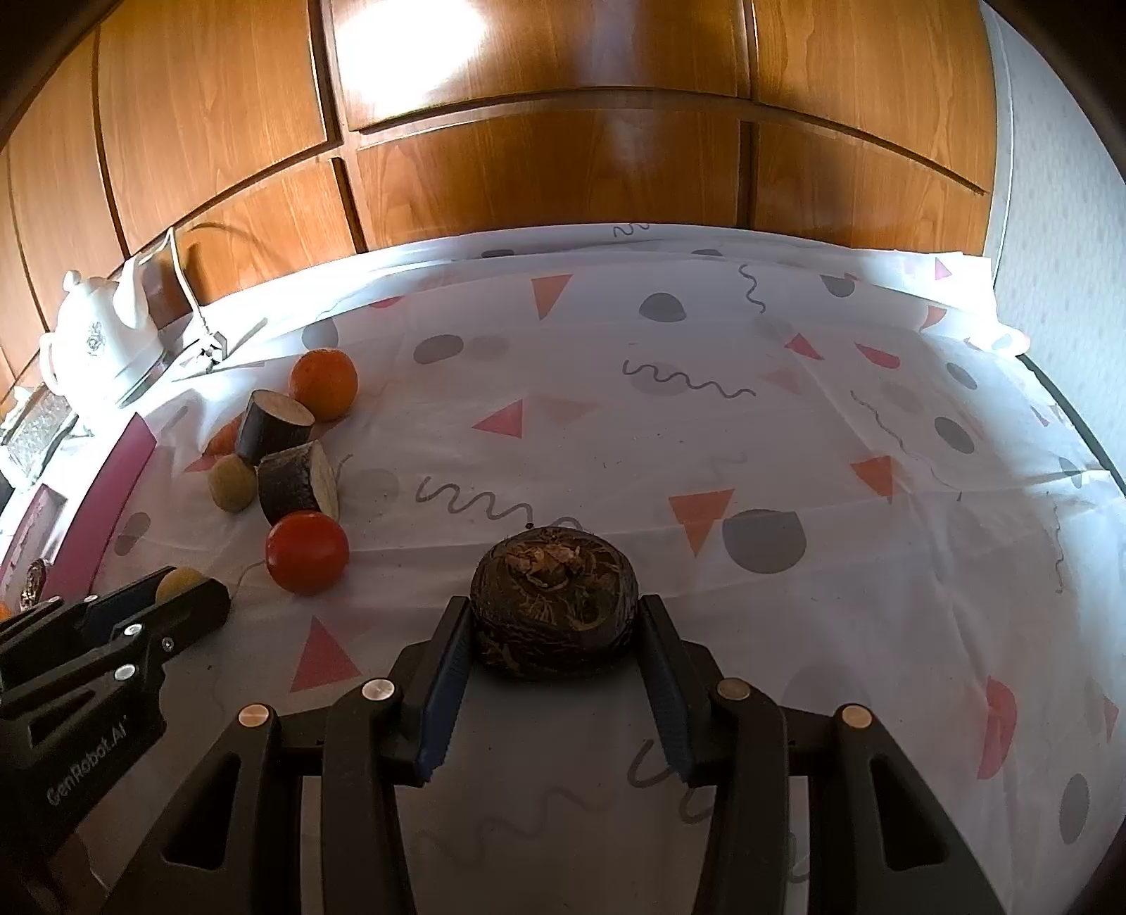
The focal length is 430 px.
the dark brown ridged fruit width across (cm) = 4.4
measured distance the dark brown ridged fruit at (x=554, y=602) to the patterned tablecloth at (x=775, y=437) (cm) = 12.5
